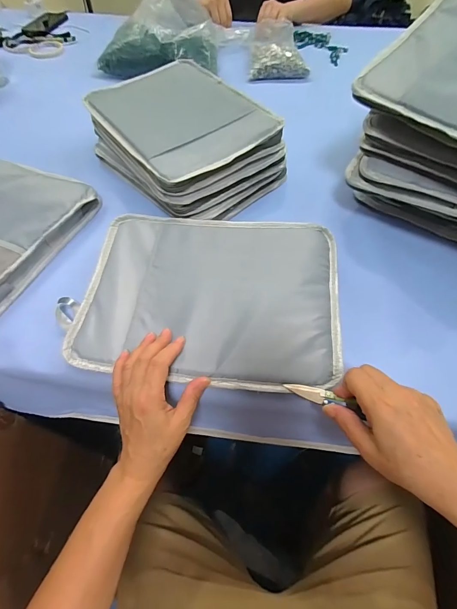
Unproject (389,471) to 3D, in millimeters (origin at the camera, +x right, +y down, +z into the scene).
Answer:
(131, 136, 252)

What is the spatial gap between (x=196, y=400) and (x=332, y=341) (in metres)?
0.168

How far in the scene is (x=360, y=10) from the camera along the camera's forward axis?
158.6 cm

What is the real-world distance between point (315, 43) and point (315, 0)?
0.564 feet

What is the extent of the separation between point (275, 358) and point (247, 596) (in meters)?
0.317

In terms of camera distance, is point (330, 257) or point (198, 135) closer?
point (330, 257)

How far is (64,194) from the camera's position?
482 mm

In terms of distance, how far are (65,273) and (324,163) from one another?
49.9cm

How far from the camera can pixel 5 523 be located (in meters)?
0.434

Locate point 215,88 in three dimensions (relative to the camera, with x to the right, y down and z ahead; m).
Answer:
(-0.023, -0.389, 0.557)

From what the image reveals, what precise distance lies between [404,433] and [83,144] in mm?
779

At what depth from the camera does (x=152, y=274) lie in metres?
0.401

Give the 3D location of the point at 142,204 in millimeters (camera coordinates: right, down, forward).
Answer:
(-144, -168, 521)

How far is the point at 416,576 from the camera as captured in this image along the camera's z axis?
40.7 centimetres

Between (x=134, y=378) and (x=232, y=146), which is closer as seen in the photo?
(x=134, y=378)

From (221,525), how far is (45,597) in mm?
315

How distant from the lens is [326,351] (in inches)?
13.89

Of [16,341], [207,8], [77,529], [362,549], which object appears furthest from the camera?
[207,8]

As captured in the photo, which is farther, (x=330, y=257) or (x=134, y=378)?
(x=330, y=257)

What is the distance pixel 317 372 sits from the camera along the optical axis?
342 mm

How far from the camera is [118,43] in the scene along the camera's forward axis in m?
0.743

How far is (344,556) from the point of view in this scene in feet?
1.386

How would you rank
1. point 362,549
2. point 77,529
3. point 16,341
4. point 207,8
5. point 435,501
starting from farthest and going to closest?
1. point 207,8
2. point 362,549
3. point 16,341
4. point 77,529
5. point 435,501
